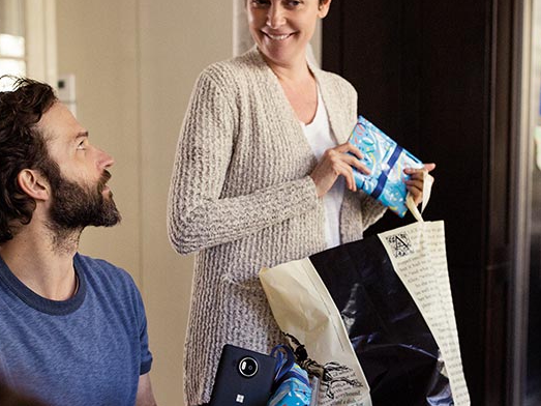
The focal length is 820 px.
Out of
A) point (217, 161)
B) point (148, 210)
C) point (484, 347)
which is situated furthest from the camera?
point (148, 210)

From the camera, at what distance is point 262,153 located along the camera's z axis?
169cm

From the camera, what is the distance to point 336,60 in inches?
112

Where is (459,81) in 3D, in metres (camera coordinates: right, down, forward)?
(0.62, -0.40, 2.66)

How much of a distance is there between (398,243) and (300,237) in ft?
0.70

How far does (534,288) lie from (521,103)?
2.20ft

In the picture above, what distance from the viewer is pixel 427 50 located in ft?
8.84

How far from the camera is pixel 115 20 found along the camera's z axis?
3.32m

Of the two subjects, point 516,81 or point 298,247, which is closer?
point 298,247

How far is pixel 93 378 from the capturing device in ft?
4.25

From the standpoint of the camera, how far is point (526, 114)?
2757 mm

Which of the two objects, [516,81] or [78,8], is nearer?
[516,81]

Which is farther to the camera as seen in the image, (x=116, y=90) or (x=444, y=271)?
(x=116, y=90)

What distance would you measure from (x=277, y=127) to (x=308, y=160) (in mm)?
108

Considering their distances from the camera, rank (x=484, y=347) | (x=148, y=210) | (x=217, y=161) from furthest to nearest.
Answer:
(x=148, y=210)
(x=484, y=347)
(x=217, y=161)

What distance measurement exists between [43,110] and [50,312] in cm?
33

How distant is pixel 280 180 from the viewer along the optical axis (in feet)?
5.62

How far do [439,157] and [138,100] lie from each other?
49.9 inches

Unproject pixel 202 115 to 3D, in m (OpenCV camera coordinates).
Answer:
(-0.14, -0.18, 1.64)

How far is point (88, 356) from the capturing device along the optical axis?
4.25ft

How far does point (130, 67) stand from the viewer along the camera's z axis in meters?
3.30

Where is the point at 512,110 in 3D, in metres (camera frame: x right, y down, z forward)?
(0.81, -0.31, 2.72)

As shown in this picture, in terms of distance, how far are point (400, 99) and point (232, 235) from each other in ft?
4.23
